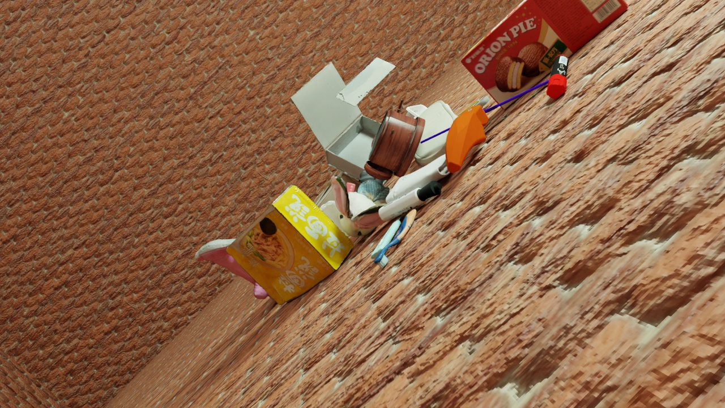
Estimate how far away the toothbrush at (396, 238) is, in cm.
72.8
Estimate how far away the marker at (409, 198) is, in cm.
80.0
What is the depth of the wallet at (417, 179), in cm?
84.4
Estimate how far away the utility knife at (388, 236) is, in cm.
77.7
